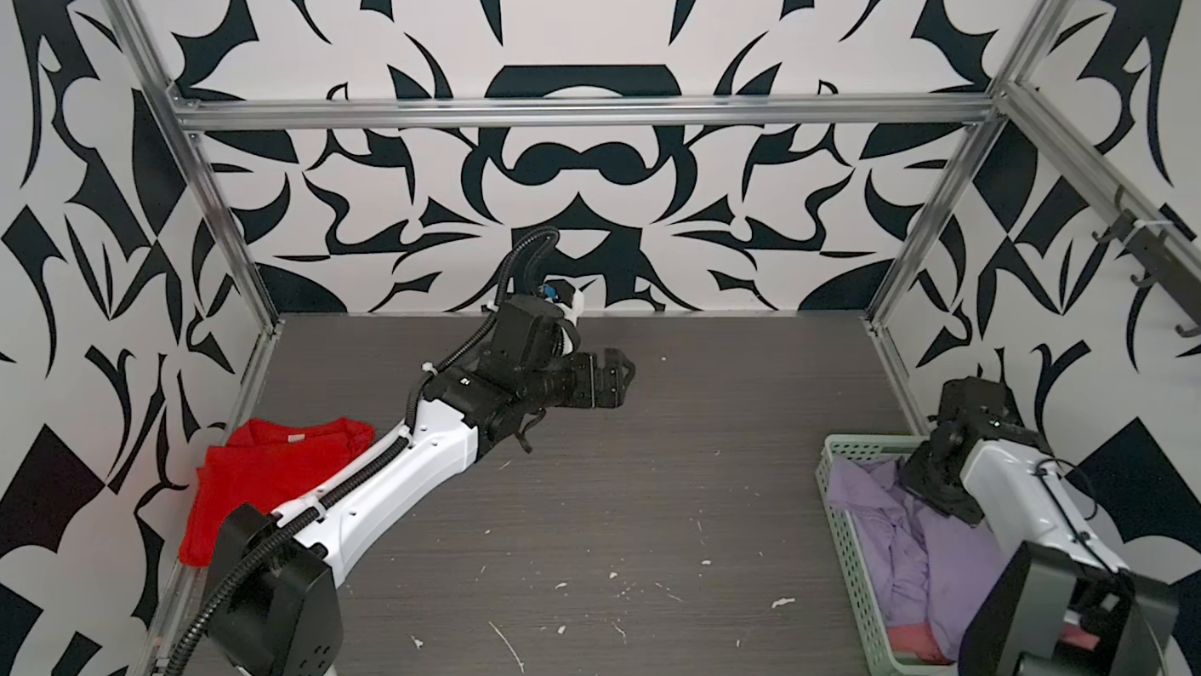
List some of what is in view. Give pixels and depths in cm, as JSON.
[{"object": "aluminium frame back crossbar", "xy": [196, 117], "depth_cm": 95.3}]
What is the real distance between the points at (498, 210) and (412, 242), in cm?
17.0
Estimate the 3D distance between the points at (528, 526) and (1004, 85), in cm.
92.8
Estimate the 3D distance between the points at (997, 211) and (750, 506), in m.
0.58
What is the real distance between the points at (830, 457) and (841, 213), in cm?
45.1
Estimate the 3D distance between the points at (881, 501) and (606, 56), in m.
0.73
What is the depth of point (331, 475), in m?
0.51
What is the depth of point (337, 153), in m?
1.02
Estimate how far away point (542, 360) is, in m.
0.65
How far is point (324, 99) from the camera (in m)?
0.95
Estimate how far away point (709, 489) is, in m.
1.00
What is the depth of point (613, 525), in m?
0.96
